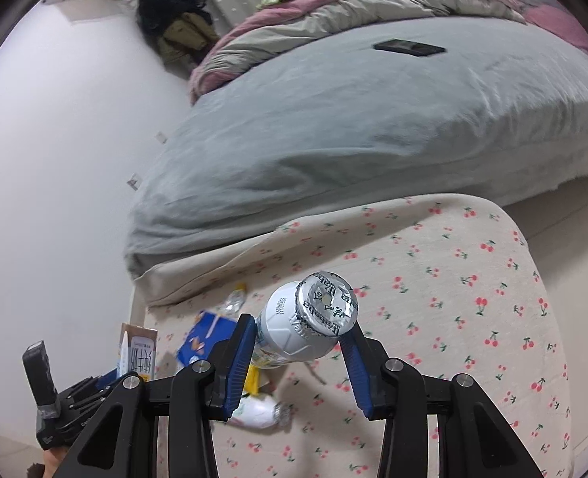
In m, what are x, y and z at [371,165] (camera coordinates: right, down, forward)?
(0.081, -0.079, 0.241)

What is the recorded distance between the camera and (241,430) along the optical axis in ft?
0.687

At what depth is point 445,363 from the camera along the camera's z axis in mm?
166

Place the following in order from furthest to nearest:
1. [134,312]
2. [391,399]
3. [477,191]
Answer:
[134,312] → [477,191] → [391,399]

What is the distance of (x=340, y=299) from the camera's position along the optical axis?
97 mm

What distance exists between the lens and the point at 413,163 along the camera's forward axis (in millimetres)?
235

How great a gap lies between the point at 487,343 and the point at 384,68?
39.9cm

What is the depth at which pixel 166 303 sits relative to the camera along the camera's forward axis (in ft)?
1.147

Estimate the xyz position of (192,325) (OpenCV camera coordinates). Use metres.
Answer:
(-0.150, 0.124, 0.321)

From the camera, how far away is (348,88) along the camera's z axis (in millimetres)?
300

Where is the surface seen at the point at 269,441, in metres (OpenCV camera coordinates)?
(-0.028, 0.213, 0.191)

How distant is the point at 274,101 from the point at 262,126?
3.46 inches

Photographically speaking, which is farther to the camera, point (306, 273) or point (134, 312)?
point (134, 312)

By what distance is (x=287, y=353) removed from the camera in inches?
3.77

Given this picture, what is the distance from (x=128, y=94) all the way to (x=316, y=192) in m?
1.687

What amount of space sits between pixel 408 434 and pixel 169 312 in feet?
1.290

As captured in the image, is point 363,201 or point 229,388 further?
point 363,201

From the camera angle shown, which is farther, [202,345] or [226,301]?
[226,301]

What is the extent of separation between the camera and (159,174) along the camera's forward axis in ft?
1.077

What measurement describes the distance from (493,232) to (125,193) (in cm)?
133.4

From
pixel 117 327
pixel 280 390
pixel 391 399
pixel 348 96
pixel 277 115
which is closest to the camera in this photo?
pixel 391 399

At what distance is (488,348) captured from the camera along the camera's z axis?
0.151 m

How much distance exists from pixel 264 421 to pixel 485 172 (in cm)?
38.8
